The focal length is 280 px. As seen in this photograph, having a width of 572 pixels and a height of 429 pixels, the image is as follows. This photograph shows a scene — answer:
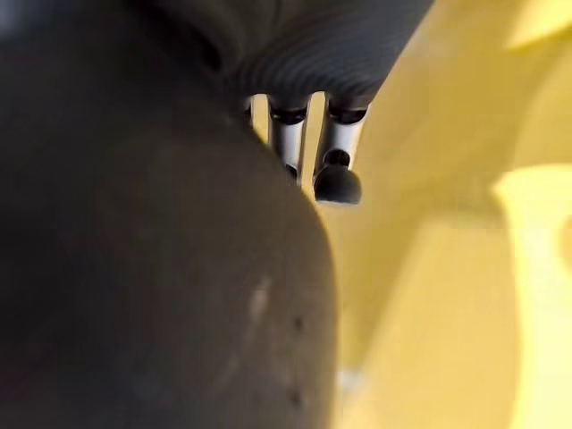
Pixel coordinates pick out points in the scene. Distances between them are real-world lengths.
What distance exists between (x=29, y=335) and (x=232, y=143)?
0.153 ft

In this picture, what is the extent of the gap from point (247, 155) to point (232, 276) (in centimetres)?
2.8

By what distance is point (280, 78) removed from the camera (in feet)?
0.230

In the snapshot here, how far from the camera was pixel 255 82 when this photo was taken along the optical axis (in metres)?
0.070

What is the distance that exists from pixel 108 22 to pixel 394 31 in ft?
0.184

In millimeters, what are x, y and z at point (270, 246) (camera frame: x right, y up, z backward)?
(0, -4, -62)

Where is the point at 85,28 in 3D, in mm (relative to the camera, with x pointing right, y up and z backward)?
(-29, 31, -44)

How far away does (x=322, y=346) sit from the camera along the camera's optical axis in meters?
0.075

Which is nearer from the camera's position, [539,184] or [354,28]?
[354,28]

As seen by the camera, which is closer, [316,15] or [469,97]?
[316,15]

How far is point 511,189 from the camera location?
7.38 inches

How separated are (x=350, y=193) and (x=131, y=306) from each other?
0.087 m

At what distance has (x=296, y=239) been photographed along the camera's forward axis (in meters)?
0.071

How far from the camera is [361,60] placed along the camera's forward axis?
68 millimetres

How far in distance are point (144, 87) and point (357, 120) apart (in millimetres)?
78

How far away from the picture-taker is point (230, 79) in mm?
66

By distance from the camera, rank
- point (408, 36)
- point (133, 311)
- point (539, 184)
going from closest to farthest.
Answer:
point (133, 311)
point (408, 36)
point (539, 184)

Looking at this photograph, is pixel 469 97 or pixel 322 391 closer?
pixel 322 391

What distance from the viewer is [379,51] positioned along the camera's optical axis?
0.218ft

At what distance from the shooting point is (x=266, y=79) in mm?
70

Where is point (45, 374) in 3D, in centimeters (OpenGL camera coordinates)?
(-2.8, -1.8, -3.4)

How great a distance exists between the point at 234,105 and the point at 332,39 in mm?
26

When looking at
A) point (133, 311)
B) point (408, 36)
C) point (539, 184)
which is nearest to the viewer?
point (133, 311)
